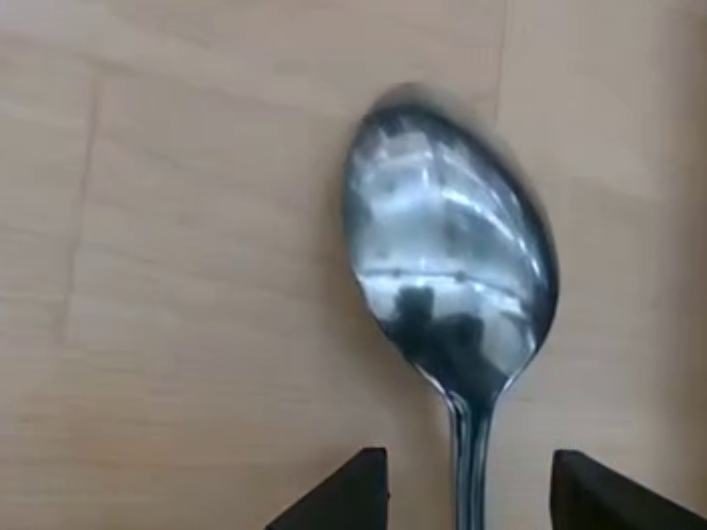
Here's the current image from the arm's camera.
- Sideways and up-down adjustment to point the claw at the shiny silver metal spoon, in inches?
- Left 0.1 inches, up 1.4 inches.
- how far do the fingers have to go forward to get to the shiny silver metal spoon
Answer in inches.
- 0.6 inches.
